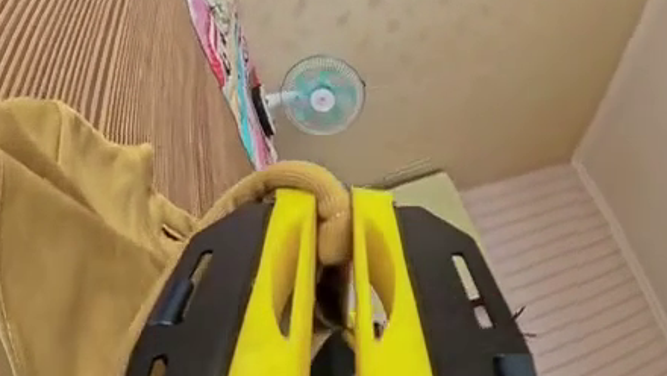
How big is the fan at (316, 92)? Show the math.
True span ≈ 41.5 cm
Edge pixels: (285, 75), (357, 114)
Span in the image = √((357 - 285)² + (114 - 75)²) = 82 px
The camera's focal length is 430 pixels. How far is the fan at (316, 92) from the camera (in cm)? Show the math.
Depth = focal length · true span / span in the image = 430 · 41.5 / 82 = 217.6 cm
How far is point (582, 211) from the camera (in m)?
3.710
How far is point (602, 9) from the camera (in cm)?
248.0
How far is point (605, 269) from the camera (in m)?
3.418
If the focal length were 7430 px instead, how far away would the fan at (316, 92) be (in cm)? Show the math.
Depth = focal length · true span / span in the image = 7430 · 41.5 / 82 = 3760.3 cm
